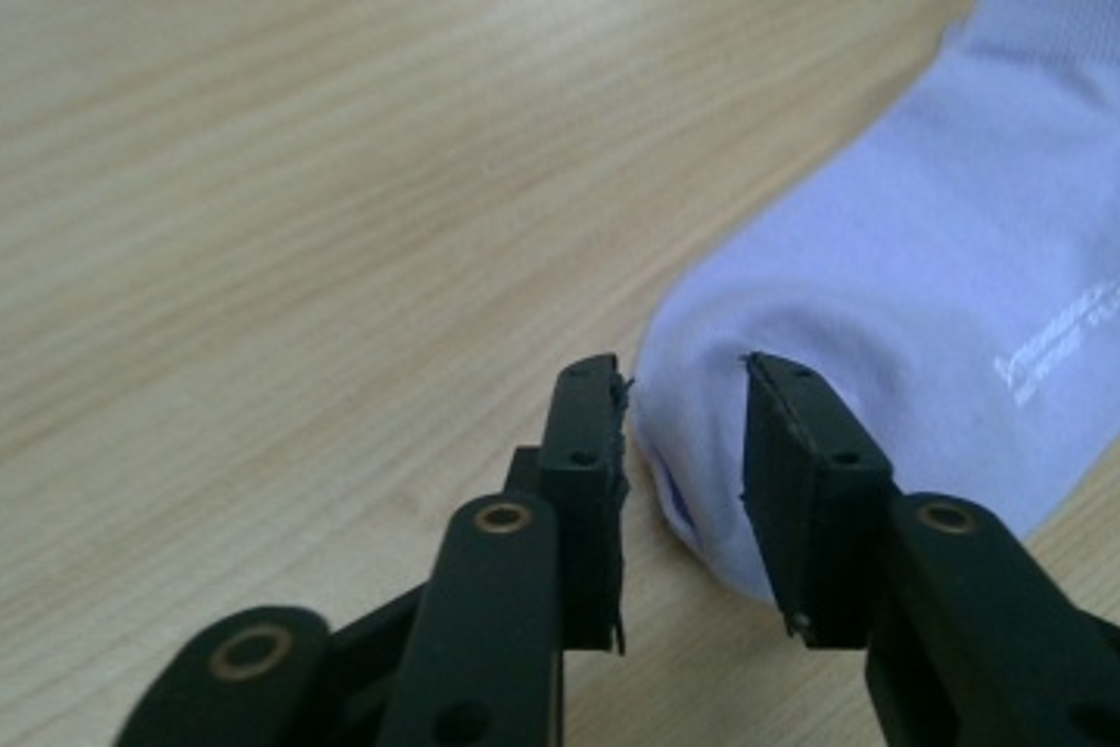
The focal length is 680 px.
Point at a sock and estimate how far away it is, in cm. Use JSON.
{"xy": [994, 269], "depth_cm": 14.1}
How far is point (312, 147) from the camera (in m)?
0.154
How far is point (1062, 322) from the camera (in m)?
0.135
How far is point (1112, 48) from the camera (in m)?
0.166
